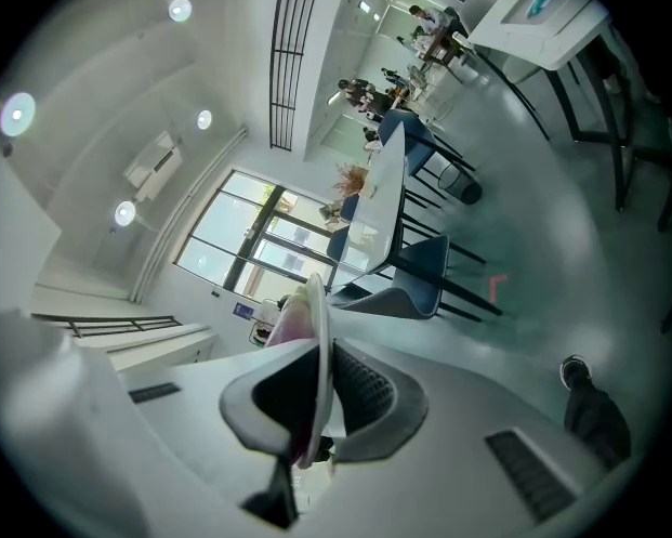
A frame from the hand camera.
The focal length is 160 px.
Q1. For this image, determine the depth of point column 248, row 243.
A1. About 7.38 m.

Q2. For this image, determine the depth of point column 435, row 212.
A2. About 2.45 m.

Q3. For this image, determine the depth of point column 280, row 202.
A3. About 8.36 m.

